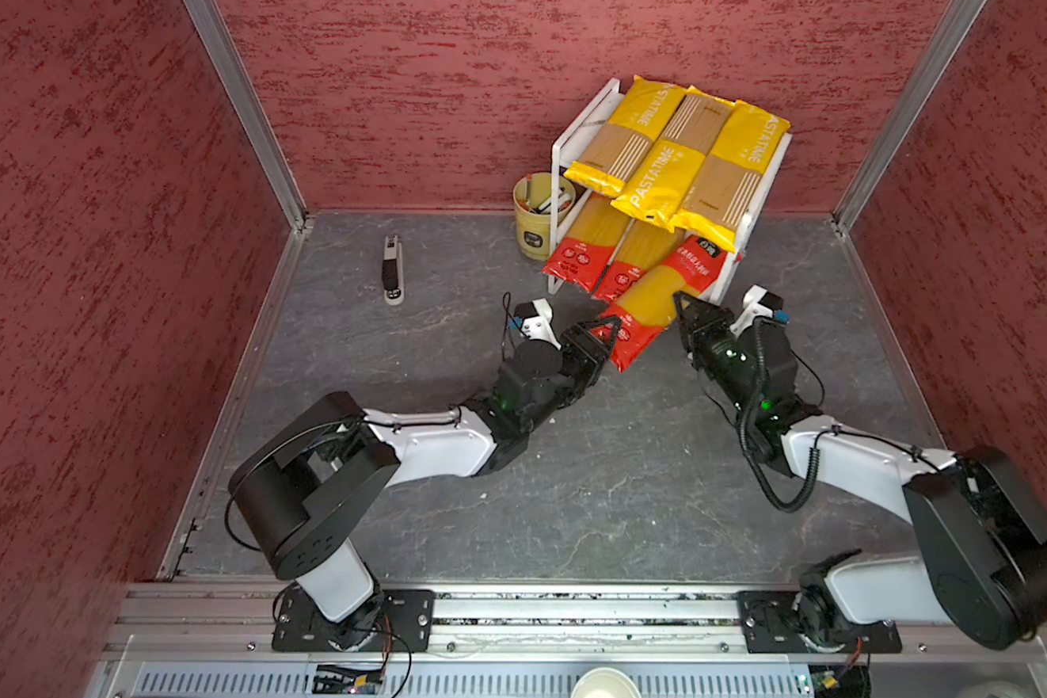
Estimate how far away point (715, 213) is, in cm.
74.1
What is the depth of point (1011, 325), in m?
0.83
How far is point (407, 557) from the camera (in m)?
0.81
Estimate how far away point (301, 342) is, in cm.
103.1
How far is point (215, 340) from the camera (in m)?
0.98
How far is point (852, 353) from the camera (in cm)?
102.6
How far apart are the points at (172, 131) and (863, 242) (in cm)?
129.9
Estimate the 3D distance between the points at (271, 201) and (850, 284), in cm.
118.9
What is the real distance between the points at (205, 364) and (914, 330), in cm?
124.3
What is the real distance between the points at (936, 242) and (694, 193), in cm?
53.2
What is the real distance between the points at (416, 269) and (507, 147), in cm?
30.1
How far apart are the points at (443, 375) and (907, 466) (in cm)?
69.0
